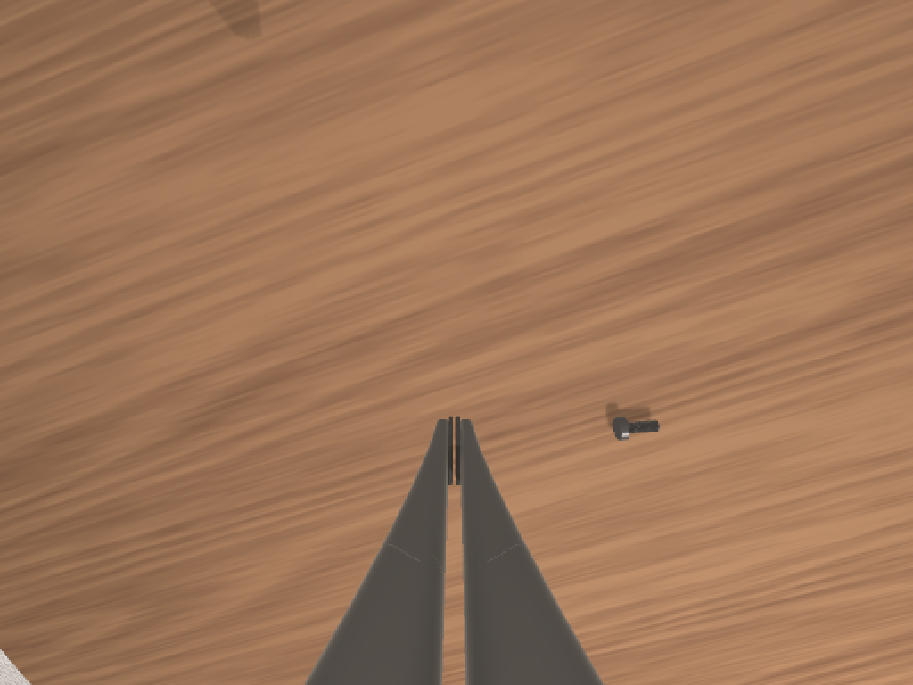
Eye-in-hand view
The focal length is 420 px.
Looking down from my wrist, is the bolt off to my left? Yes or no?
No
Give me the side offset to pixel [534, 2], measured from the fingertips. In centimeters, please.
Probably 4.2 centimetres to the right.
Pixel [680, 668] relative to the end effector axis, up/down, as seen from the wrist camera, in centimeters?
A correction of 30.4 centimetres down.
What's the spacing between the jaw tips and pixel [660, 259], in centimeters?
Something like 19.8 centimetres.
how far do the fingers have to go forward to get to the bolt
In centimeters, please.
13.7 centimetres more.
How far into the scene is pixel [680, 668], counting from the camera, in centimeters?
I'd say 35.7 centimetres.
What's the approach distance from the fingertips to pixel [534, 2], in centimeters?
Looks like 14.8 centimetres.
